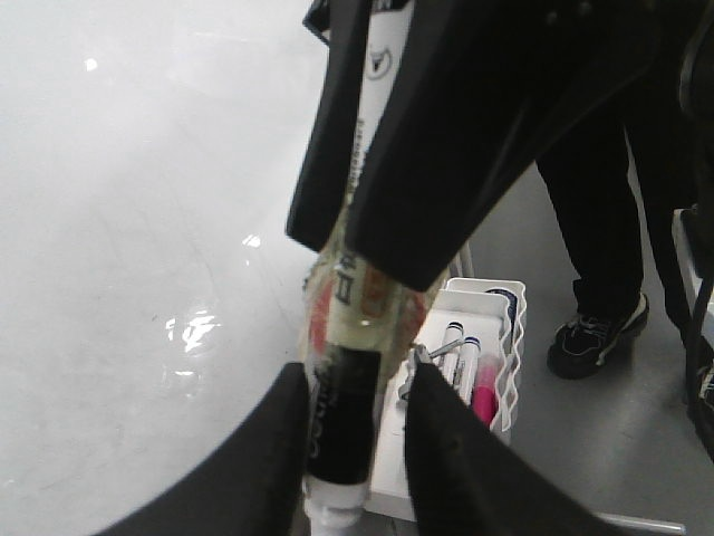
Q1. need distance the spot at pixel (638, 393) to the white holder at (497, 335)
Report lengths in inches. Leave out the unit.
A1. 37.0

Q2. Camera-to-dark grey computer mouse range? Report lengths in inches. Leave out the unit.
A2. no dark grey computer mouse visible

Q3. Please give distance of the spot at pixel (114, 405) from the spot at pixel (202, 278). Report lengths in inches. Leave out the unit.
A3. 2.5

